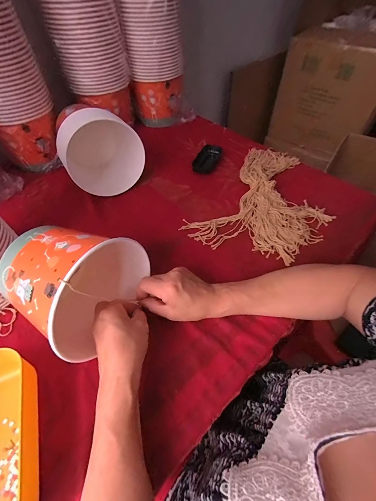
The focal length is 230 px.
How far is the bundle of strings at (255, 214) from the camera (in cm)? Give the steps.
Edges: (296, 158), (212, 249)
Actual size: about 27.4 cm
Apparent size = sqrt((296 - 212)^2 + (249 - 158)^2) = 124 px
Depth = focal length * actual size / apparent size = 230 * 27.4 / 124 = 50.8 cm
